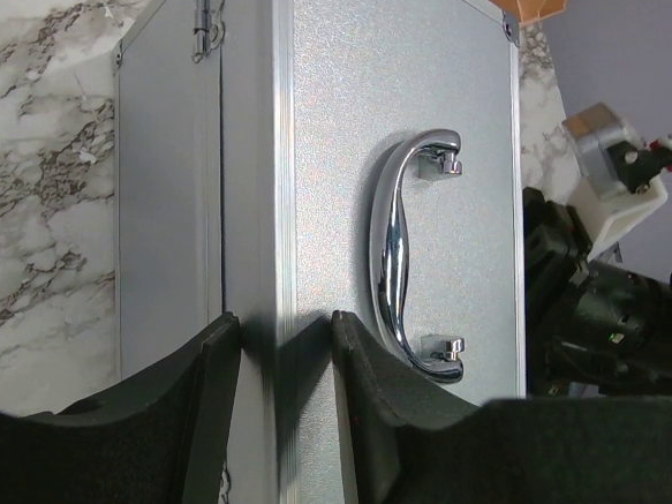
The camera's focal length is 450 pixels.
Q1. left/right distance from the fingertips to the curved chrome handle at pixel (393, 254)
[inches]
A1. Right 1.4 inches.

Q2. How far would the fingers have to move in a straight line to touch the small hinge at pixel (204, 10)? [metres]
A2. ~0.113 metres.

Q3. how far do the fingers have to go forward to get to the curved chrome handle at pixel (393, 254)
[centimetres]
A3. ~2.0 centimetres.

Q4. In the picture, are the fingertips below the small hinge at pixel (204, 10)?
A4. Yes.

